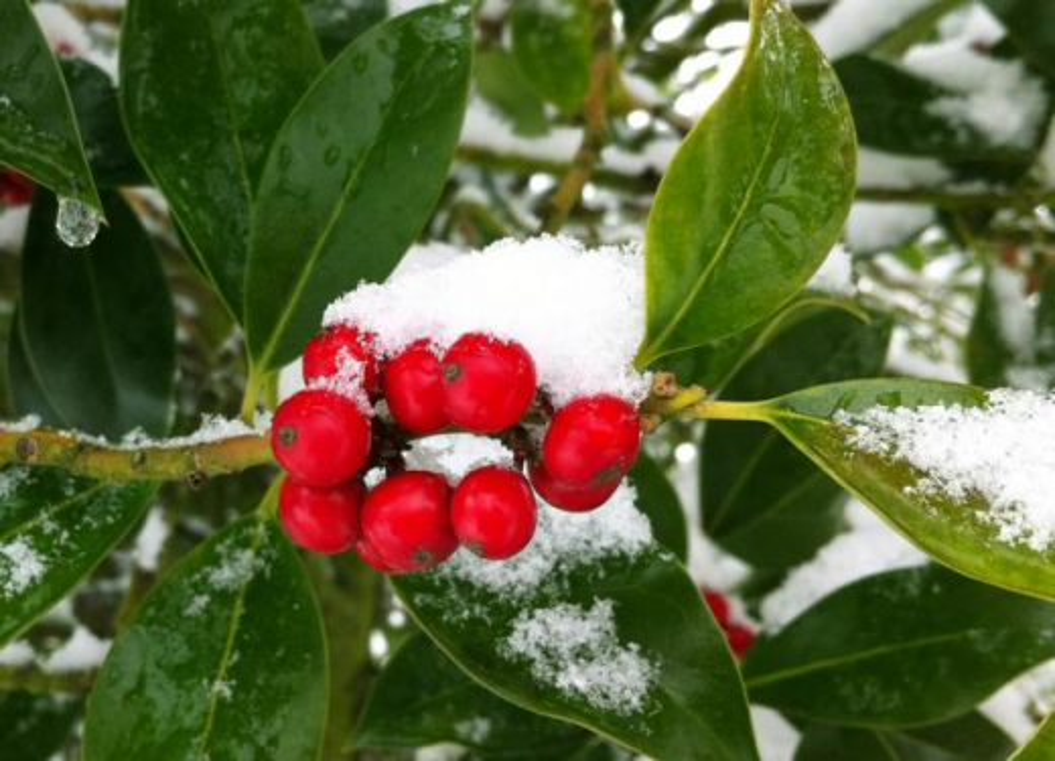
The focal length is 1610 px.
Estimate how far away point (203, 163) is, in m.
0.176
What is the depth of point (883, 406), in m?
0.138
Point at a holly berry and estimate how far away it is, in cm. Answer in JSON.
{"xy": [410, 522], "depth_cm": 14.0}
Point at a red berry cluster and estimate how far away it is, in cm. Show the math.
Location: (423, 410)
Edge pixels: (276, 455), (638, 447)
Apparent size = sqrt((638 - 276)^2 + (455 - 447)^2) = 362 px
Actual size: about 3.1 cm
Distance = focal length * actual size / apparent size = 1610 * 3.1 / 362 = 13.8 cm
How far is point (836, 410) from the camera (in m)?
0.140
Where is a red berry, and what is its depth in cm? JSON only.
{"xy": [321, 437], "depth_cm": 13.7}
